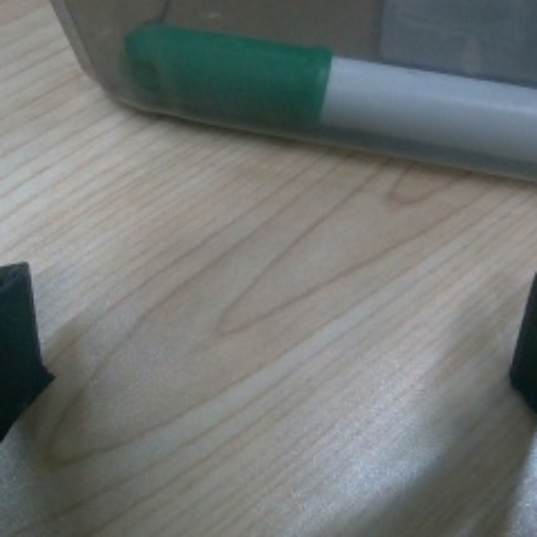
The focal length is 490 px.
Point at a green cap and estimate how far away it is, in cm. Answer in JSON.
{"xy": [215, 74], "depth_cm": 10.3}
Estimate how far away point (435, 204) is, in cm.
11.6
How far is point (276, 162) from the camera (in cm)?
12.0
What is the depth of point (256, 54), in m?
0.100
